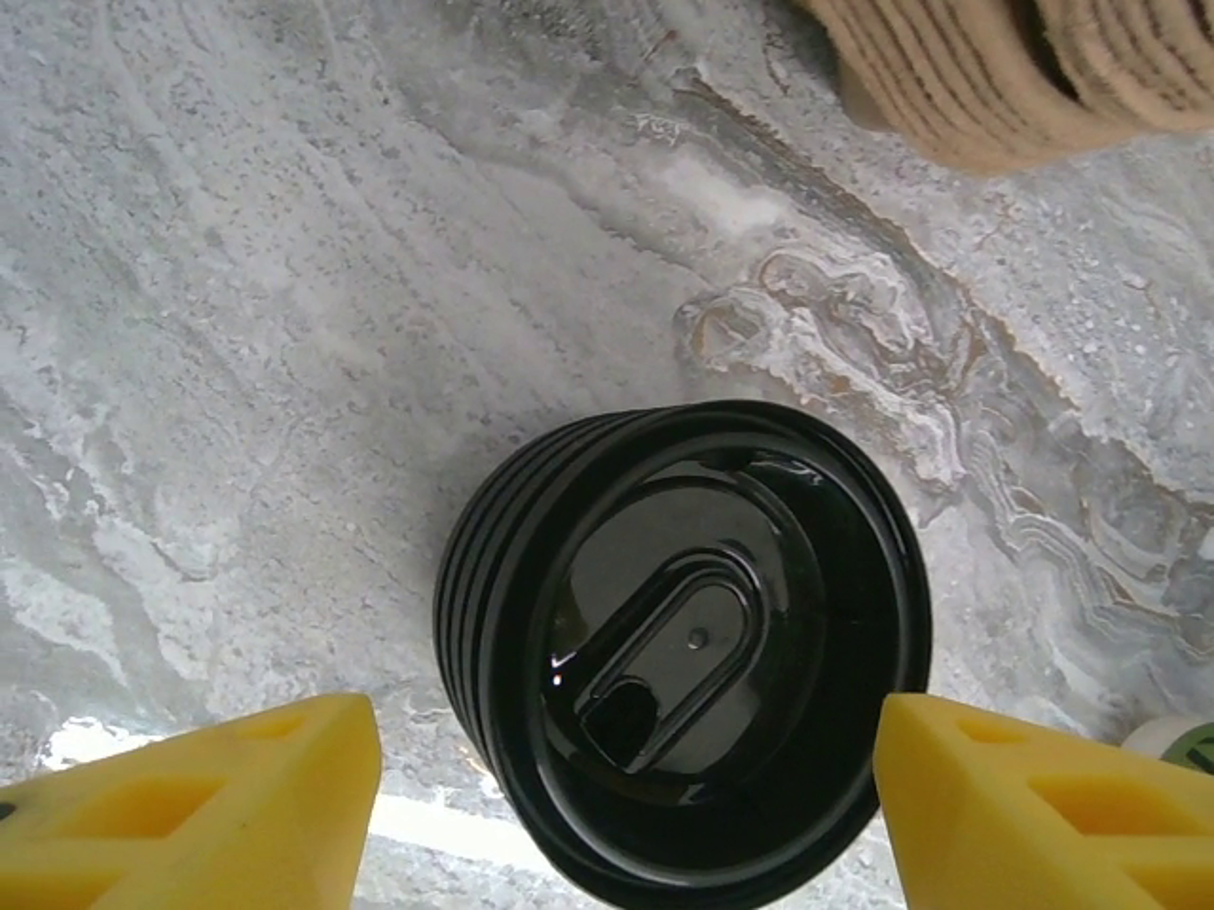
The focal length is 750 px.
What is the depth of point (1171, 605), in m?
0.260
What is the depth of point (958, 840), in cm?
7.2
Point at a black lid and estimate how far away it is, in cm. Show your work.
Location: (680, 611)
Opposite edges: (447, 688), (930, 631)
Size in the image = √((930 - 447)² + (688 - 631)²) = 486 px
Physical size ≈ 9.6 cm
Distance = focal length · physical size / size in the image = 750 · 9.6 / 486 = 14.8 cm
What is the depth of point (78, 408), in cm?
15.4
